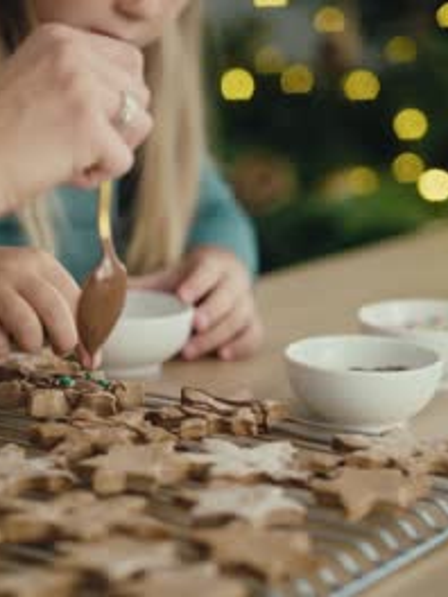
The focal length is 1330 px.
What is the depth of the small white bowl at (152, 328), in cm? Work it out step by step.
Edges: (166, 293), (127, 378)
Actual size ≈ 9.4 cm
Size in pixels = √((166 − 127)² + (378 − 293)²) = 94 px
Distance from the camera = focal length × actual size ÷ size in pixels = 1330 × 9.4 ÷ 94 = 133.0 cm
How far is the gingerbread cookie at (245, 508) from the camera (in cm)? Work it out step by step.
Edges: (190, 506), (306, 507)
Actual size ≈ 7.8 cm
Size in pixels = √((306 − 190)² + (507 − 506)²) = 116 px
Distance from the camera = focal length × actual size ÷ size in pixels = 1330 × 7.8 ÷ 116 = 89.4 cm
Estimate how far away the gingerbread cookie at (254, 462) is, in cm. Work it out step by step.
Edges: (187, 458), (300, 461)
Actual size ≈ 8.5 cm
Size in pixels = √((300 − 187)² + (461 − 458)²) = 113 px
Distance from the camera = focal length × actual size ÷ size in pixels = 1330 × 8.5 ÷ 113 = 100.0 cm
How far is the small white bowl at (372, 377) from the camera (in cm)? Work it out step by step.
Edges: (286, 374), (443, 374)
Actual size ≈ 13.5 cm
Size in pixels = 443 − 286 = 157 px
Distance from the camera = focal length × actual size ÷ size in pixels = 1330 × 13.5 ÷ 157 = 114.4 cm
